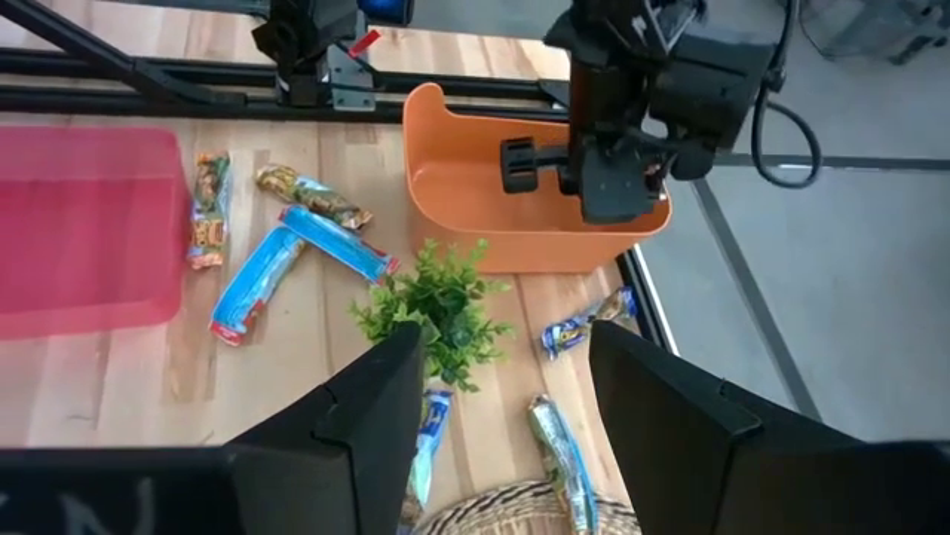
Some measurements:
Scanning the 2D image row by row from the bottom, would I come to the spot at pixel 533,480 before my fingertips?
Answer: Yes.
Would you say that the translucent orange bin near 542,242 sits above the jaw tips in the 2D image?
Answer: Yes.
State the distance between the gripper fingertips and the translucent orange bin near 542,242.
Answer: That's about 36.6 cm.
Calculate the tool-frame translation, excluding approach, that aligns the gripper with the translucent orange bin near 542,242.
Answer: The gripper should go 5.6 cm right and 9.1 cm down.
